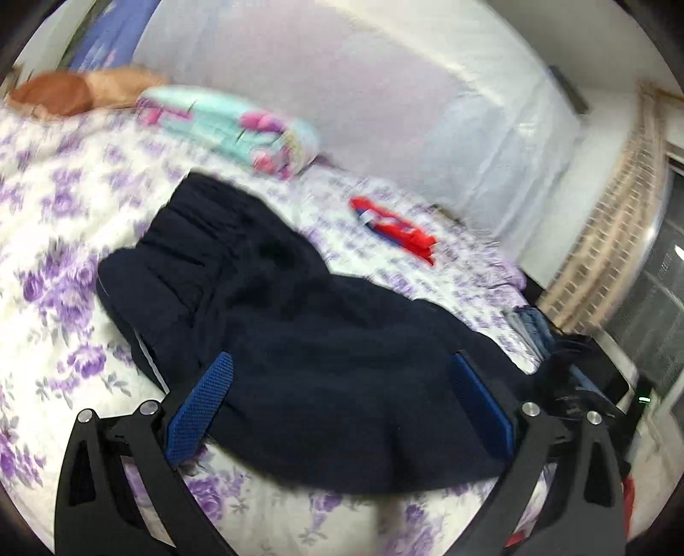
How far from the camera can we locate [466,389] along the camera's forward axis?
0.088 metres

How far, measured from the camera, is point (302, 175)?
2.198 feet

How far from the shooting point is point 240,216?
151 mm

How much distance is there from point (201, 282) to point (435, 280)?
19.63 inches

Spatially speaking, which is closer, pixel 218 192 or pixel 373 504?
pixel 373 504

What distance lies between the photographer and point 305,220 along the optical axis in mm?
395

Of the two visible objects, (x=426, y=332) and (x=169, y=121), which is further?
(x=169, y=121)

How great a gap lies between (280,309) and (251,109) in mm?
485

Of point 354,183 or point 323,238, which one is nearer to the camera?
point 323,238

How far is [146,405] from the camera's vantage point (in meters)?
0.060

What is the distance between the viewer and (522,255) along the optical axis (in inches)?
42.01

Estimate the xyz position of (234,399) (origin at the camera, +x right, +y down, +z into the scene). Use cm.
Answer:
(-4.5, 5.1, 10.0)

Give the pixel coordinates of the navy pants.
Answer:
[325, 342]

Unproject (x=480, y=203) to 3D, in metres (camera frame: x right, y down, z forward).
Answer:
(0.561, -0.307, 0.908)

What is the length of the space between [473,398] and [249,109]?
58.5 cm

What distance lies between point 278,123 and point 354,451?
1.763 feet

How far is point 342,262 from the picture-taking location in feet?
1.139

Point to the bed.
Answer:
(64, 223)

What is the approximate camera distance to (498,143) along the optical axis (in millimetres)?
799
